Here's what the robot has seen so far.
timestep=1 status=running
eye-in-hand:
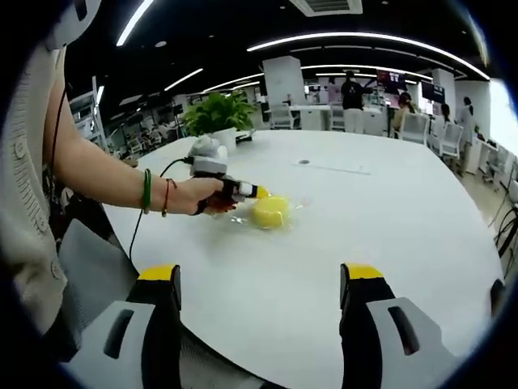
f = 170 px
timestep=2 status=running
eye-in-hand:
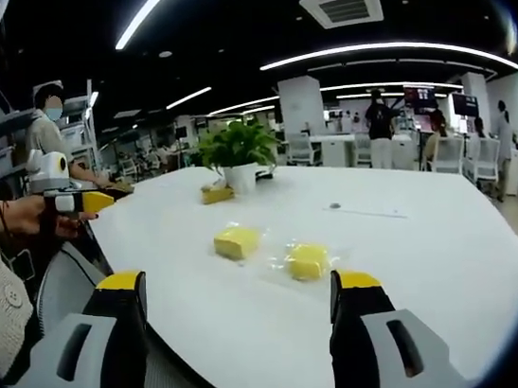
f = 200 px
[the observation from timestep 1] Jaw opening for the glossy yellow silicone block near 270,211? My estimate is 7.6 cm.
